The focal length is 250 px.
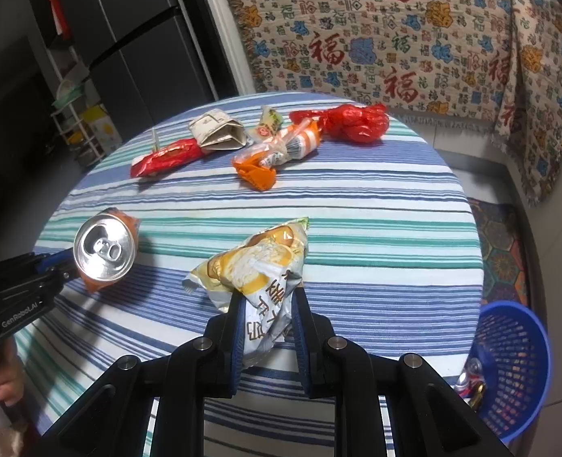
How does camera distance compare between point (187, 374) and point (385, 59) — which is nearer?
point (187, 374)

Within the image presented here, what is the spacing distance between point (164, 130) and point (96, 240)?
1.305 feet

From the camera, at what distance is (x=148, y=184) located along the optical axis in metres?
0.322

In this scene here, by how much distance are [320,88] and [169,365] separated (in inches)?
36.80

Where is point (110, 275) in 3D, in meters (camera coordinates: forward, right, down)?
(0.147, -0.123, 0.034)

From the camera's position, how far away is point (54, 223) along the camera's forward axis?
33.0 cm

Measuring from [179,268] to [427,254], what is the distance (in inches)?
8.45

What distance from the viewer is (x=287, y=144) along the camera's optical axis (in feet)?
0.868

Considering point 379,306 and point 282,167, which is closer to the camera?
point 379,306

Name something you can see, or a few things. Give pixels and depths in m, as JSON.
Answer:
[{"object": "crumpled yellow wrapper", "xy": [257, 271], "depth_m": 0.111}]

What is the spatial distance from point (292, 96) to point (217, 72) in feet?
1.854

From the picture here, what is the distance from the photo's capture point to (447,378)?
0.366ft

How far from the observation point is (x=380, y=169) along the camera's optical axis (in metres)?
0.253

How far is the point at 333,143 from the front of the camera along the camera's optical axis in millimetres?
302

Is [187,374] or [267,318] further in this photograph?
[267,318]

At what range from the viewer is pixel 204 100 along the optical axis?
3.064ft

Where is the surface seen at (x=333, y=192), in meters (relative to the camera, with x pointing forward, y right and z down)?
(0.240, 0.052, -0.035)

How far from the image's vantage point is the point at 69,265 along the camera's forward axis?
0.144m
